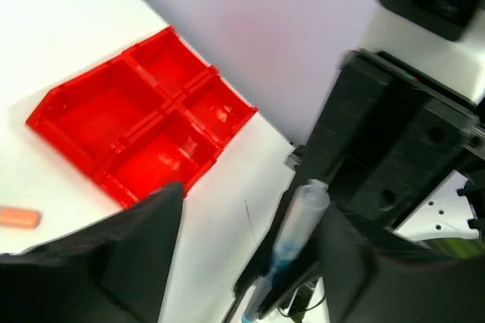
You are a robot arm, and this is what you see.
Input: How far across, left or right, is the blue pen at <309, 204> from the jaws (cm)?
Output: 2.6 cm right or so.
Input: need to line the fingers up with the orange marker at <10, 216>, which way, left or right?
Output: Confirmed: left.
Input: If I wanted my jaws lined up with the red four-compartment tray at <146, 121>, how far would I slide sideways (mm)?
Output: Best guess: 175 mm left.
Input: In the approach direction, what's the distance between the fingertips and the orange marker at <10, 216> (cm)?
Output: 12.0 cm.
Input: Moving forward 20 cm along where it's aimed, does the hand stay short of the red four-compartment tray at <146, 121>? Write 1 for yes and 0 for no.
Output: 1
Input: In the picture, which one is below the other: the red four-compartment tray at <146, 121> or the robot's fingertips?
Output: The robot's fingertips appear below the red four-compartment tray at <146, 121> in the picture.
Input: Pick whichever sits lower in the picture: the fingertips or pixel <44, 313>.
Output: Pixel <44, 313> is lower in the picture.
